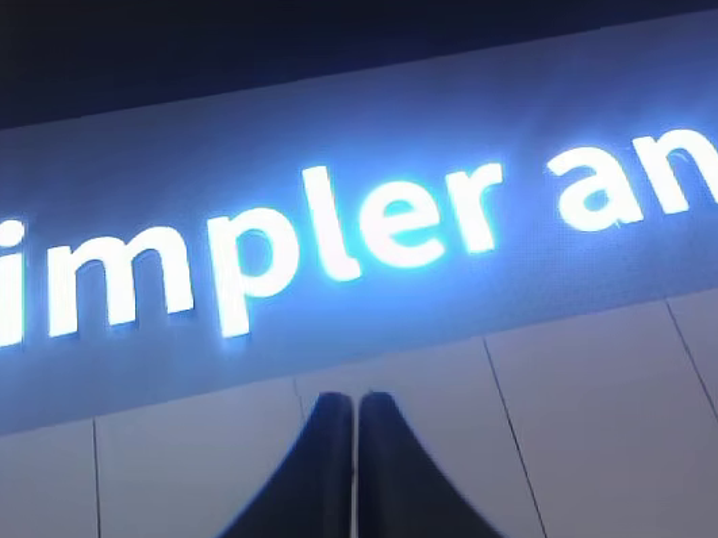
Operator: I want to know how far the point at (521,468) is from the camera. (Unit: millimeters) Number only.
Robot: 1257
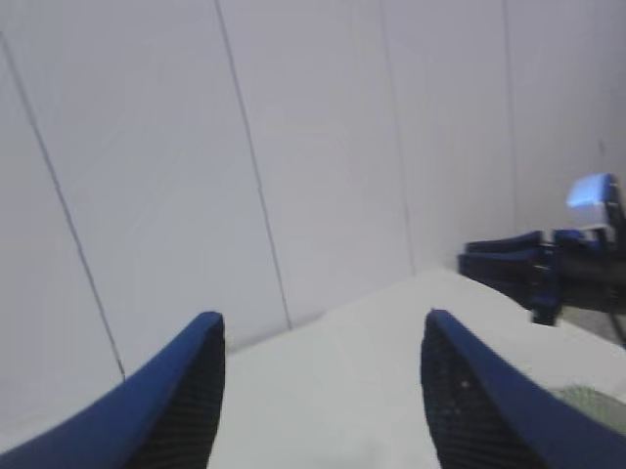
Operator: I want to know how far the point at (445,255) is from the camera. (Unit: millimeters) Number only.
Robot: 1409
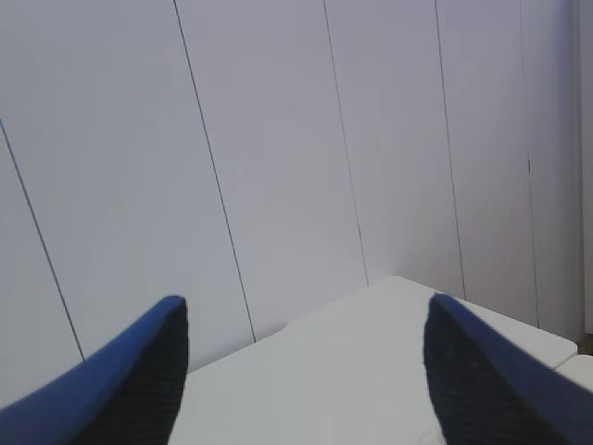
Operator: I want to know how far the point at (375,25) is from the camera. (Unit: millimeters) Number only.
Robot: 1301
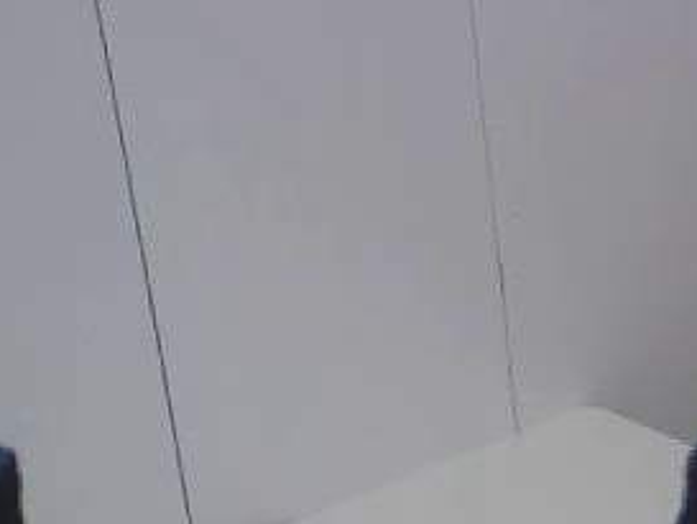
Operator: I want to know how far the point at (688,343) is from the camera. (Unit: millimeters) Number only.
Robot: 1586
